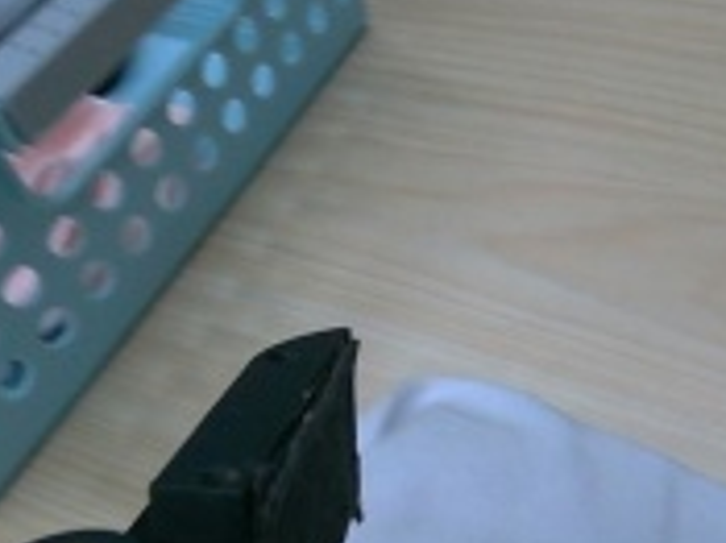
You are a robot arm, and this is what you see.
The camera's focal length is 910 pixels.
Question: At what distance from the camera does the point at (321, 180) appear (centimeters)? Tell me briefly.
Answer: Approximately 26.6 centimeters.

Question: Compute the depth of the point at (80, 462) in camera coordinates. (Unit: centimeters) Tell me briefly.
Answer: Approximately 22.4 centimeters.

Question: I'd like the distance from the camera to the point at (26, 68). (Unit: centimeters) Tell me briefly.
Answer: Around 18.1 centimeters.

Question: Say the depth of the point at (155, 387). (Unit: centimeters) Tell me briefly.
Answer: 23.3 centimeters.

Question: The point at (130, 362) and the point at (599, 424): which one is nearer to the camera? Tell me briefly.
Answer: The point at (599, 424) is nearer.

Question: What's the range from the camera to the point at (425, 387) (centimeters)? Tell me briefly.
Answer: It's 21.2 centimeters away.

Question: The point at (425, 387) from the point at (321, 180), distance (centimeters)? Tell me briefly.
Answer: They're about 8.0 centimeters apart.

